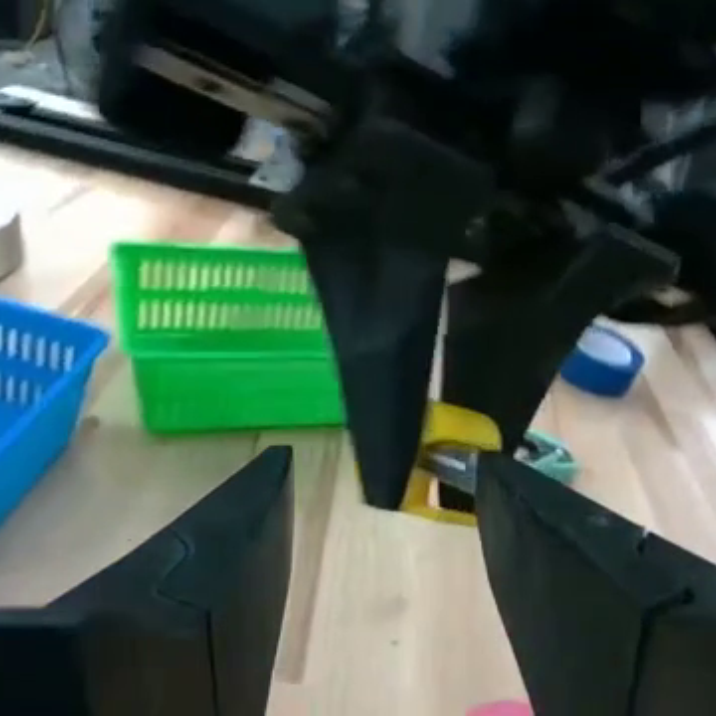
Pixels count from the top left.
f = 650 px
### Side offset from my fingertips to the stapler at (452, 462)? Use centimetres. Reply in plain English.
The side offset from the fingertips to the stapler at (452, 462) works out to 1.7cm right.

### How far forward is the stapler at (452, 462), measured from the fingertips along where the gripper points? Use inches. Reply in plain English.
In the gripper's forward direction, the gap from the tips to the stapler at (452, 462) measures 1.0in.

